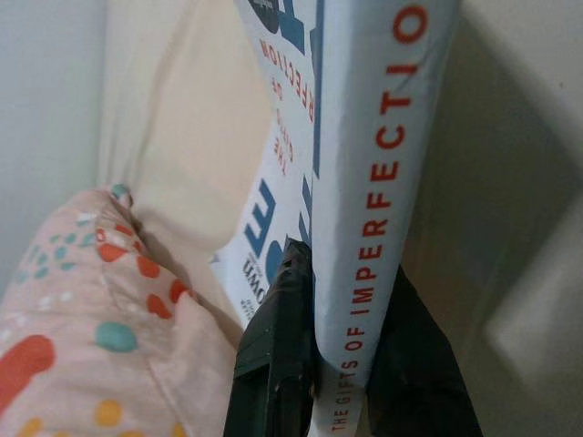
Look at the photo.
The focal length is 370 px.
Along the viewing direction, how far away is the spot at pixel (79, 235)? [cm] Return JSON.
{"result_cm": 32.3}
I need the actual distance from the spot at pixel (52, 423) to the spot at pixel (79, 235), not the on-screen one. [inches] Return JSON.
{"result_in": 7.7}
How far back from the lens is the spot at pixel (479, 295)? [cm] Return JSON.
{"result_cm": 9.6}
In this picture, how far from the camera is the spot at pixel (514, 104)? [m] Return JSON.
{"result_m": 0.087}
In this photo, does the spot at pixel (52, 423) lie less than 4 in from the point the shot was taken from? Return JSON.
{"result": false}
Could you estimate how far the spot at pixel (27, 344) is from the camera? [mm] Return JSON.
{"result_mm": 214}
